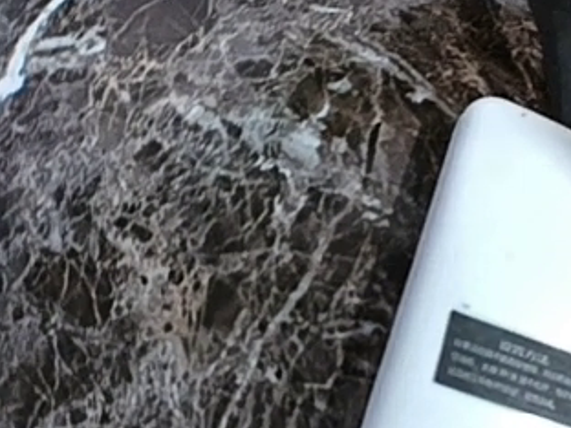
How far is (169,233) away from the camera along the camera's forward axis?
148 mm

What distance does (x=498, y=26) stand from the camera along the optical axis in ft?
0.649

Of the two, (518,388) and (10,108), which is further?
(10,108)

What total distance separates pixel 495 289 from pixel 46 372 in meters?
0.101

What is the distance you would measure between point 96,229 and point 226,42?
67 mm

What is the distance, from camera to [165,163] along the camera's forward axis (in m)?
0.157

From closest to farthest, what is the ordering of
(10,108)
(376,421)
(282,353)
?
(376,421), (282,353), (10,108)

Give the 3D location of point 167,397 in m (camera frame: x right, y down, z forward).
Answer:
(-0.026, 0.039, 0.130)

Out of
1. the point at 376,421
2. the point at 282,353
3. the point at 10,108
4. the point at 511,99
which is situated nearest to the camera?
the point at 376,421

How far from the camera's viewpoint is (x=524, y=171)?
0.483 ft

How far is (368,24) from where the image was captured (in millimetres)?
188

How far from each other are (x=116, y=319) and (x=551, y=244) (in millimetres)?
102

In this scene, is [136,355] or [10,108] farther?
[10,108]

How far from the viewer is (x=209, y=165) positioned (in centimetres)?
15.8

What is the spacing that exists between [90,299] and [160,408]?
3.0 cm

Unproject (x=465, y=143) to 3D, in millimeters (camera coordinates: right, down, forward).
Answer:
(44, -18, 151)

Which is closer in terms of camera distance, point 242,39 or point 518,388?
point 518,388

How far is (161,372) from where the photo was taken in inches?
5.23

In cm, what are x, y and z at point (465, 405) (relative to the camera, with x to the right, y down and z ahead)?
(3.6, 3.8, 11.9)

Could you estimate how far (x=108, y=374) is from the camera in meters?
0.131

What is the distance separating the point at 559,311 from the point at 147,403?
94mm

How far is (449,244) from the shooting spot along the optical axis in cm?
13.7
